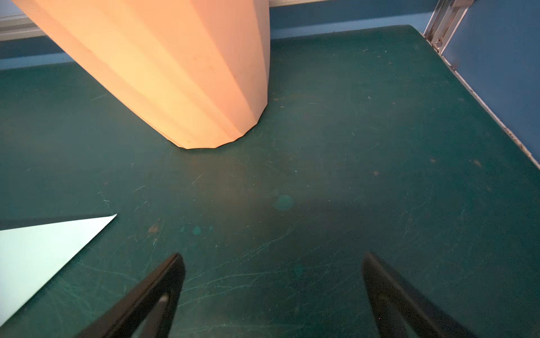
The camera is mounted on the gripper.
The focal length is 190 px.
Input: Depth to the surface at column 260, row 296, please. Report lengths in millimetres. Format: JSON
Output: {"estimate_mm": 149}
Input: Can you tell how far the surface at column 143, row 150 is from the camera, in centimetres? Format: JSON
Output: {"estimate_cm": 25}
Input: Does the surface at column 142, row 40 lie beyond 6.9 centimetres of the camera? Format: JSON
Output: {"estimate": true}
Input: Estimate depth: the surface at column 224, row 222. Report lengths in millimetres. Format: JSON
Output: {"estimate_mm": 186}
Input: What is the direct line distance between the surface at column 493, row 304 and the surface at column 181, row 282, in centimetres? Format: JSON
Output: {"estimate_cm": 21}
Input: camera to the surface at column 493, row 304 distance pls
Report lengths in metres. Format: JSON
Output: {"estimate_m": 0.13}
